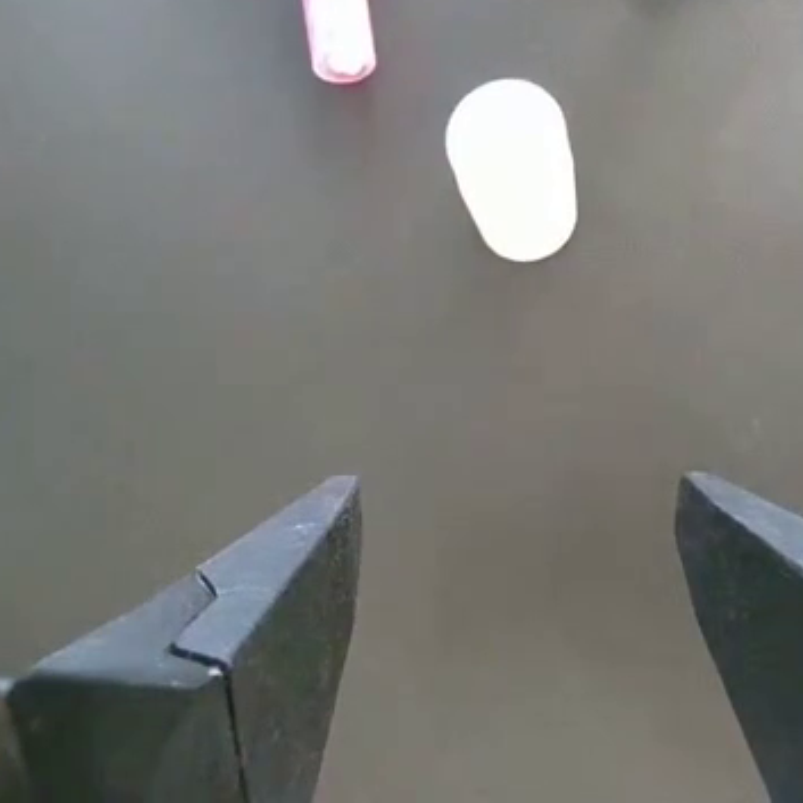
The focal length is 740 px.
Measured across, the white bottle located at (508, 146) comes to 31 mm.
From the lens, the white bottle located at (508, 146) is about 192 mm away.
The z-distance from the camera to the pink bottle located at (351, 53) is 258 mm.
